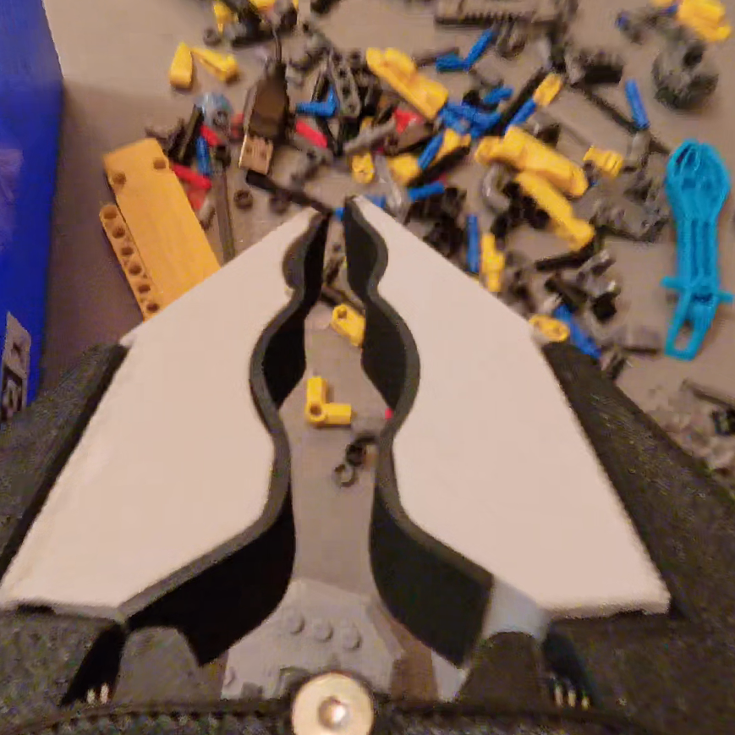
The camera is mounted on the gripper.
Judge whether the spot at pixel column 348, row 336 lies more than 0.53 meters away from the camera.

No.

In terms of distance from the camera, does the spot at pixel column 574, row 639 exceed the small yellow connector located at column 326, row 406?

No.

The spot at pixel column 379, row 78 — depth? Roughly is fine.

28 centimeters.

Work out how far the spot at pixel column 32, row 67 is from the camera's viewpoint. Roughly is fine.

21 centimeters.

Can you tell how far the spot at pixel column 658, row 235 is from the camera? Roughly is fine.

28 centimeters.

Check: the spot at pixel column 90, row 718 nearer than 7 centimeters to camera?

Yes.

